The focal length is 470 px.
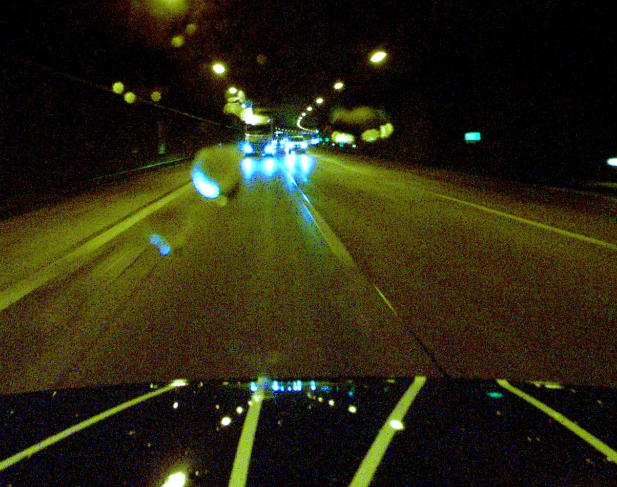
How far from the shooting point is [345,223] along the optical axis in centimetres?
938

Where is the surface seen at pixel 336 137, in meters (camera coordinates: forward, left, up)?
(68.32, -4.15, 15.58)

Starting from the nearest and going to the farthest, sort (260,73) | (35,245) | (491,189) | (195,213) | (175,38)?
(35,245) → (195,213) → (175,38) → (491,189) → (260,73)

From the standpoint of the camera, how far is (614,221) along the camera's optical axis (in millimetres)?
9693

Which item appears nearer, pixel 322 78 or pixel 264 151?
pixel 322 78

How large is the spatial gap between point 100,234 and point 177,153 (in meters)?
25.4

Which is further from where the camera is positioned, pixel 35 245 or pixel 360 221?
pixel 360 221

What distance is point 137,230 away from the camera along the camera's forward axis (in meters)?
8.67

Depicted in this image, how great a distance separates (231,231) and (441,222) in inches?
164

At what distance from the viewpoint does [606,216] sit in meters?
10.2

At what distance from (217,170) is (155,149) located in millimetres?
4813

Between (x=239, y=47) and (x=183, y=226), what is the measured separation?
923cm

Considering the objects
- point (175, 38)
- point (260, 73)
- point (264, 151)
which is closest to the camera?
point (175, 38)

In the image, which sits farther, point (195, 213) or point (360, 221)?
point (195, 213)

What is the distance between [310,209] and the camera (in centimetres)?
1108

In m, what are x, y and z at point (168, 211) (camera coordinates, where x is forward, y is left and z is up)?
(10.74, 3.28, 0.71)

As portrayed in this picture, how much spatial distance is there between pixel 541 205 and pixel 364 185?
20.2 feet

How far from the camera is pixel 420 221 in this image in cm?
955

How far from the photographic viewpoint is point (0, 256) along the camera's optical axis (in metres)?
6.78

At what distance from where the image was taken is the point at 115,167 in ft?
62.4

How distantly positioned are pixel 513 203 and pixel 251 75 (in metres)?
20.0

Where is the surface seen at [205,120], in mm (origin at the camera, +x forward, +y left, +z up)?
(43907, 10196, 11909)

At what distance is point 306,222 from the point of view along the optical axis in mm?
9534
